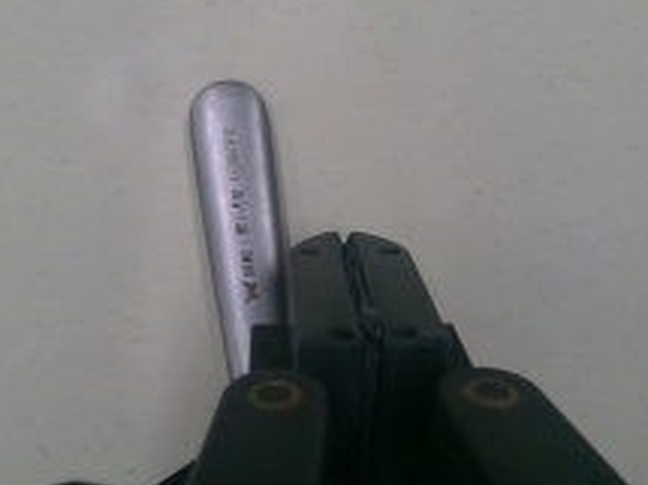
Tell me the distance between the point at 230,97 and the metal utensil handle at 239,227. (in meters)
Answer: 0.024 metres.
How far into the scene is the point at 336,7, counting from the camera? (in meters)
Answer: 0.122 metres.
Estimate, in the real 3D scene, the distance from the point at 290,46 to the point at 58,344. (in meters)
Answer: 0.068 metres.
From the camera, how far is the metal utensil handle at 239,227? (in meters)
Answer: 0.108 metres.
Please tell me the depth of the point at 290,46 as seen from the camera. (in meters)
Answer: 0.121 metres.
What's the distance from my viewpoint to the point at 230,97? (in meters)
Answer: 0.115 metres.
